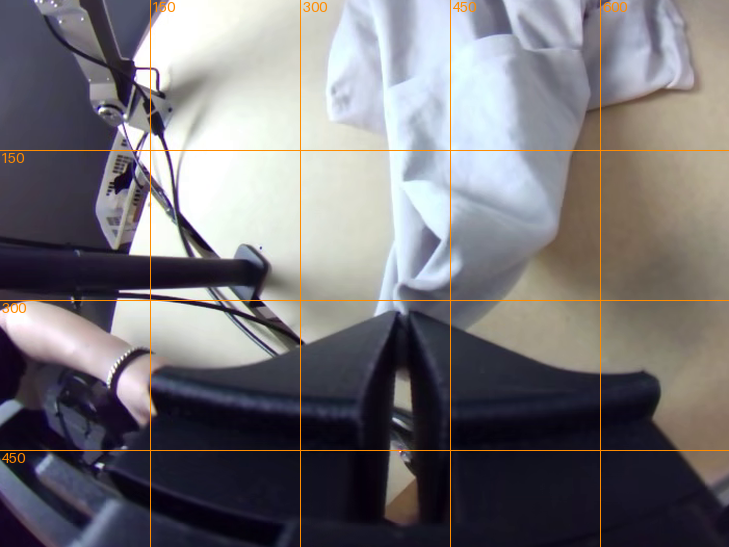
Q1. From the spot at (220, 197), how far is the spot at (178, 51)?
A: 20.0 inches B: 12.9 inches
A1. B

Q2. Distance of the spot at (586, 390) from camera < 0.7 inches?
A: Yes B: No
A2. B

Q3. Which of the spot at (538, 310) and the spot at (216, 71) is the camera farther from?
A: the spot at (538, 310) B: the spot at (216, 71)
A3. B

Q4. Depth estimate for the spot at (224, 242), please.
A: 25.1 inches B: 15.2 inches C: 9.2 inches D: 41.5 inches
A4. B

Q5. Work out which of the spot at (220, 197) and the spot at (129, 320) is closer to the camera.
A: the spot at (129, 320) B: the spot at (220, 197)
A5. B

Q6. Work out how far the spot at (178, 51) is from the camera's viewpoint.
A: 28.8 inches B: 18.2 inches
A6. B

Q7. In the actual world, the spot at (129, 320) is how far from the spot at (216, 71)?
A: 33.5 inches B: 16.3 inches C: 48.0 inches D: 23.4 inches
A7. B

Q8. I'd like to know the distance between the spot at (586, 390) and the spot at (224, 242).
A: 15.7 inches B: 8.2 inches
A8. A

